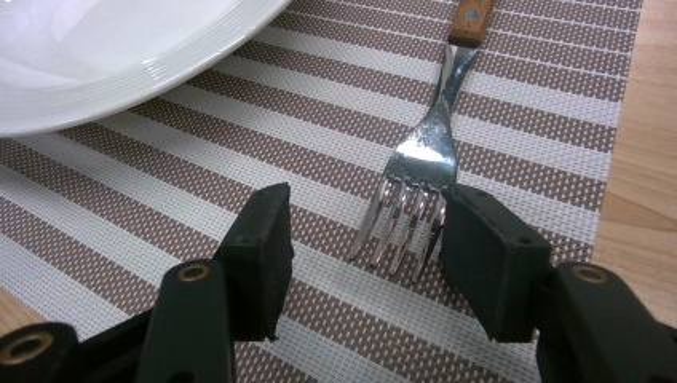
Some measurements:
The spot at pixel [518, 64] is at a depth of 136 mm.
The spot at pixel [415, 66] is at a depth of 144 mm.
The spot at pixel [377, 273] is at a depth of 109 mm.
The spot at pixel [404, 249] is at a depth of 111 mm.
The spot at pixel [452, 363] is at a depth of 95 mm.
